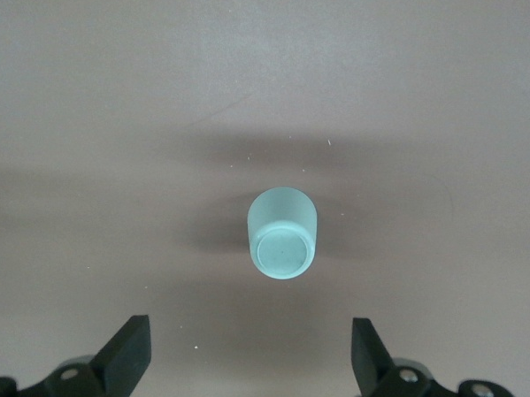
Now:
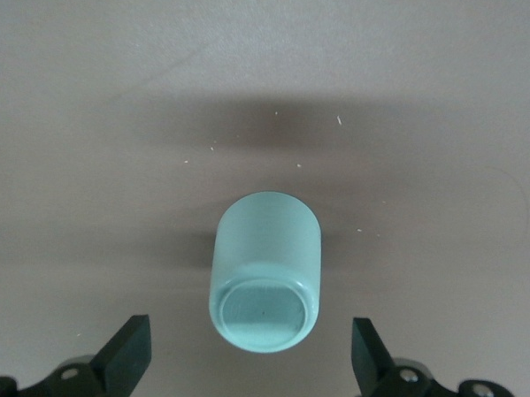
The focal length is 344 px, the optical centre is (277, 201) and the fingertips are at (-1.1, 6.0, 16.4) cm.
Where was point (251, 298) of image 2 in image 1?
[275, 243]
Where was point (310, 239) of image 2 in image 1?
[310, 214]
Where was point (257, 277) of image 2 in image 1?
[279, 229]
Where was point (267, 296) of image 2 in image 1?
[284, 241]
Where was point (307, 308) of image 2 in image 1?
[308, 248]
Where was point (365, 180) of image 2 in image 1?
[346, 181]
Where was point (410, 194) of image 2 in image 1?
[376, 191]
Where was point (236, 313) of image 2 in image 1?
[266, 252]
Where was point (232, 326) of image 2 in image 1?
[263, 261]
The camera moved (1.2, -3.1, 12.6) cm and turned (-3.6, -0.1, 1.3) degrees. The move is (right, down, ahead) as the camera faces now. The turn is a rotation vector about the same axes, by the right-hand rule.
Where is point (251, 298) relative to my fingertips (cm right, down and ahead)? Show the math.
Match in image 1: (275, 243)
Lens distortion: small
Without the rotation = (275, 243) rotated by (3.6, 0.1, -1.3) degrees = (276, 221)
Disparity in y = 221 − 298 = -77 px
Pixels from centre = 221 − 201 = 20 px
Depth = (focal length × move down − pixels from centre × move ahead) / disparity = (344 × (-3.1) − 20 × 12.6) / (-77) = (-1066.4 − 252) / (-77) = -1318.4 / (-77) = 17.1 cm
Right of the camera = (x − centre x) × depth / focal length = (251 − 277) × 17.1 / 344 = -1.3 cm
Down from the camera = (y − centre y) × depth / focal length = (298 − 201) × 17.1 / 344 = 4.8 cm
From the fingertips = (right, down, depth) − fingertips = (-1.3, 4.8, 17.1) − (-1.1, 6.0, 16.4) = (-0.2, -1.2, 0.7) cm
Between the fingers? maybe
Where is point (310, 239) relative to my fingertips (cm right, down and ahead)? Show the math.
Match in image 1: (310, 214)
Lens distortion: small
Without the rotation = (310, 214) rotated by (3.6, 0.1, -1.3) degrees = (311, 192)
Disparity in y = 192 − 239 = -47 px
Pixels from centre = 192 − 201 = -9 px
Depth = (focal length × move down − pixels from centre × move ahead) / disparity = (344 × (-3.1) − (-9) × 12.6) / (-47) = (-1066.4 − (-113.4)) / (-47) = -953 / (-47) = 20.3 cm
Right of the camera = (x − centre x) × depth / focal length = (310 − 277) × 20.3 / 344 = 1.9 cm
Down from the camera = (y − centre y) × depth / focal length = (239 − 201) × 20.3 / 344 = 2.2 cm
From the fingertips = (right, down, depth) − fingertips = (1.9, 2.2, 20.3) − (-1.1, 6.0, 16.4) = (3.0, -3.8, 3.9) cm
Between the fingers? no
